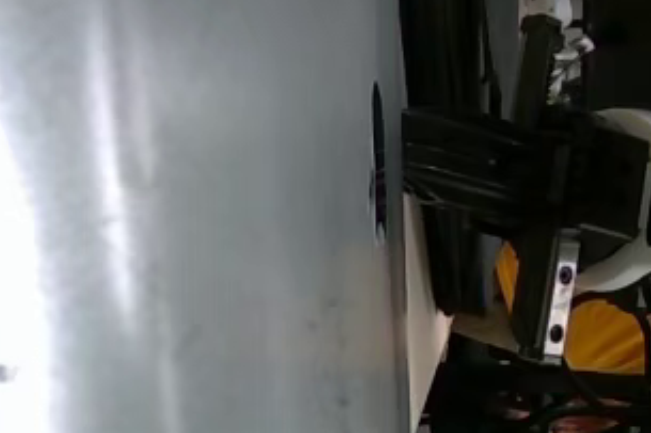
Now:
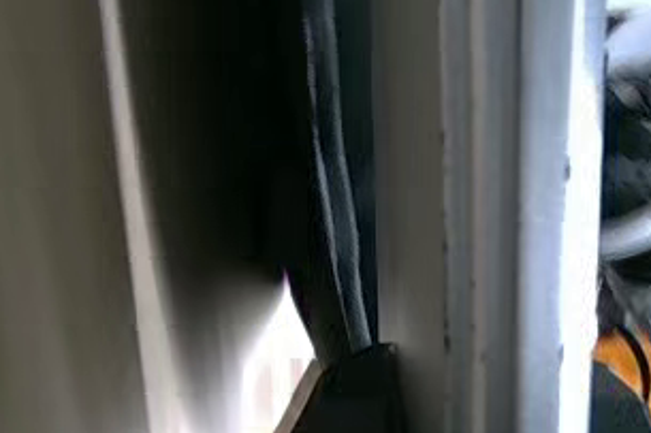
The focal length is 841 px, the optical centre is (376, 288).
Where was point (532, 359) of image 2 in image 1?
moved
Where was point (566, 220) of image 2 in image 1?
moved
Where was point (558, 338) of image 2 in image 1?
moved
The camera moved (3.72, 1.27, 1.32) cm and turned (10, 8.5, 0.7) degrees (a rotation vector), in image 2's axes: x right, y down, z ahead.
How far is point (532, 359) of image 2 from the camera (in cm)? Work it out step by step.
Same point in image 1: it moved, so can't triangulate
Depth by eye ≈ 5.6 cm
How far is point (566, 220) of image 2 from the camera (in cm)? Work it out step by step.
Same point in image 1: it moved, so can't triangulate
Depth by eye ≈ 5.6 cm
